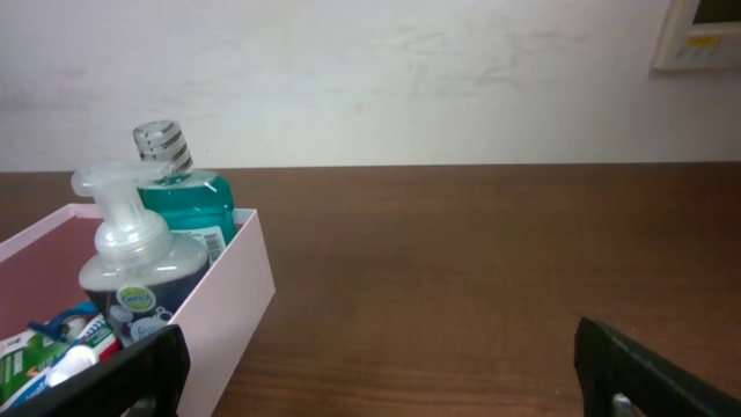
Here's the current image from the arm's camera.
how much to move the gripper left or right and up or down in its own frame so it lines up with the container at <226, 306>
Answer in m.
0.11 m left, 0.11 m down.
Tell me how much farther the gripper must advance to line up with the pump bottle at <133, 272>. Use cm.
Approximately 13 cm.
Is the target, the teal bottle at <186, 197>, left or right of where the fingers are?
Left.
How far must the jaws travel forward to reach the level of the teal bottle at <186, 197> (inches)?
Approximately 7 in.
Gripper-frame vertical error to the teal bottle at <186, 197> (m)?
0.04 m down.
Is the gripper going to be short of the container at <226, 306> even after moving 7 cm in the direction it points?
Yep.
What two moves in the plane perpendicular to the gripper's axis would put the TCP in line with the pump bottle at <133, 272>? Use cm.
15 cm left, 7 cm down.
